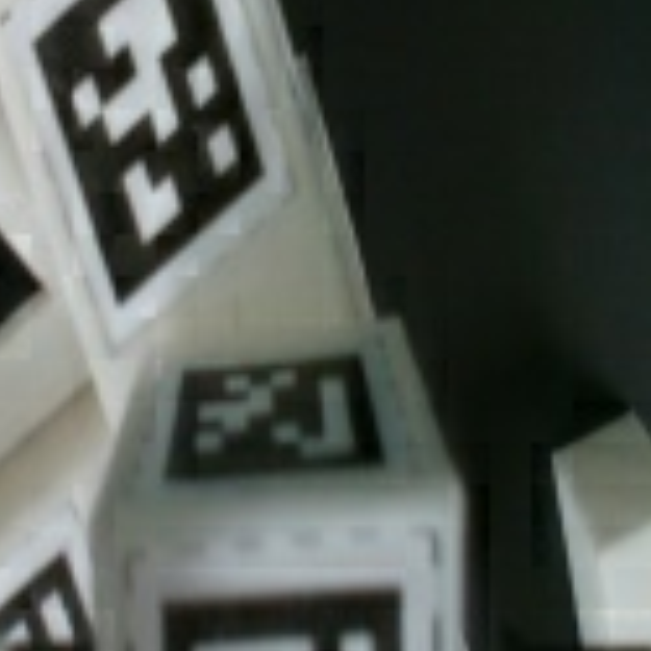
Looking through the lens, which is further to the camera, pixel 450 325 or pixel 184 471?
pixel 450 325

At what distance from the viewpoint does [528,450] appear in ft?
0.695

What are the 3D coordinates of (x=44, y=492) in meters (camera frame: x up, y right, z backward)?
(-0.012, -0.034, -0.099)

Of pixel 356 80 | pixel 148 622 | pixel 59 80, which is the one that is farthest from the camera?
pixel 356 80

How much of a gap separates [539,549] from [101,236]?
0.152m

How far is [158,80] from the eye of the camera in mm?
90

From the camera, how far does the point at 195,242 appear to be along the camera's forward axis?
9.3cm

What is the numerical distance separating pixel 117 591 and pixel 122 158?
0.038 metres

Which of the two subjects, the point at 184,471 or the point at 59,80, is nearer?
the point at 184,471

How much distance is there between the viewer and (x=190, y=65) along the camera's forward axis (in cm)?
9.0

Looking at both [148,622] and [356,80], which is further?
[356,80]

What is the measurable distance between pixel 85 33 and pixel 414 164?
0.391 ft

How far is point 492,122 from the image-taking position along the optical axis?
197 mm

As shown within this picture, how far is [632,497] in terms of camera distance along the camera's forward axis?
19.2cm

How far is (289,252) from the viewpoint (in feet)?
0.309

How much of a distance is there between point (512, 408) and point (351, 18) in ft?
0.223

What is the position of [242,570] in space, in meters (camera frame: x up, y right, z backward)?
(-0.010, -0.006, -0.061)

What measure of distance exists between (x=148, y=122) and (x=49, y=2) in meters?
0.013

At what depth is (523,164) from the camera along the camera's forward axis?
0.199 metres

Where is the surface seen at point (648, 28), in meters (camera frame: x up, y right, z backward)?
(0.039, 0.074, -0.196)

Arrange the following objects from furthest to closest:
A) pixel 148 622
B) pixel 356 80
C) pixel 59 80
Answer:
pixel 356 80 → pixel 59 80 → pixel 148 622

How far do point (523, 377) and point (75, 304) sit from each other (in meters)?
0.139

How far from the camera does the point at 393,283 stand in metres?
0.202
